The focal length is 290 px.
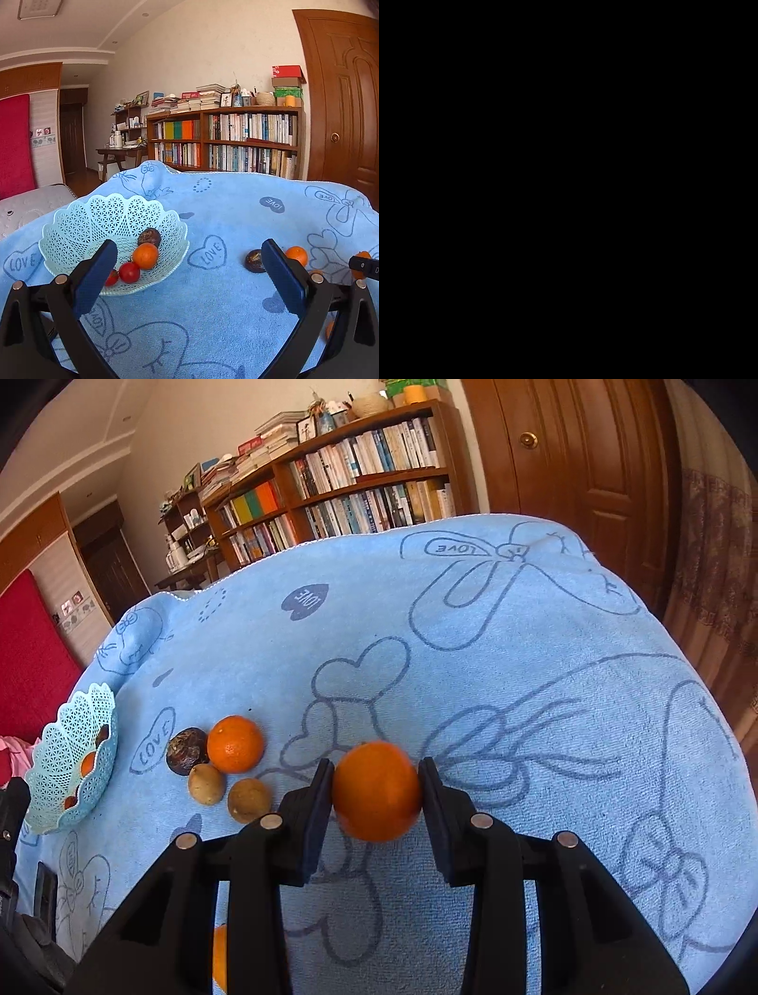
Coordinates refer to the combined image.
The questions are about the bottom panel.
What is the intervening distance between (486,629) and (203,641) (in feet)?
1.141

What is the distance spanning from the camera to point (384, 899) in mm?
106

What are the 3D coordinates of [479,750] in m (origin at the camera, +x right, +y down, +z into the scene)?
(0.055, 0.032, 0.148)

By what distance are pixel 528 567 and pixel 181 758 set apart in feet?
1.130

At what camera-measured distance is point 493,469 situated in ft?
2.700

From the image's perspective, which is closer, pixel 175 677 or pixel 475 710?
pixel 475 710

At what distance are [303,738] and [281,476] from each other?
4.665 feet

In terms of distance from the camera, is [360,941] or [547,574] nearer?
[360,941]

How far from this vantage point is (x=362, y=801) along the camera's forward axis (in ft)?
0.330

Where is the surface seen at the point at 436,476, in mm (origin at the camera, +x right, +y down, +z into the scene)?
(215, -762, 816)

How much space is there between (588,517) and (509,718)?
45.30 inches

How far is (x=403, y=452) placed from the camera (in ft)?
2.654

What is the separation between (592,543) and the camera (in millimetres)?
799

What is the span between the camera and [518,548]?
29.1 cm

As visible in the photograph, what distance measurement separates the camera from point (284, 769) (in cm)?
17.1

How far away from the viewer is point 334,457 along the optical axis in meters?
0.940

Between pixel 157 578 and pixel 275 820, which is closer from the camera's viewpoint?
pixel 275 820
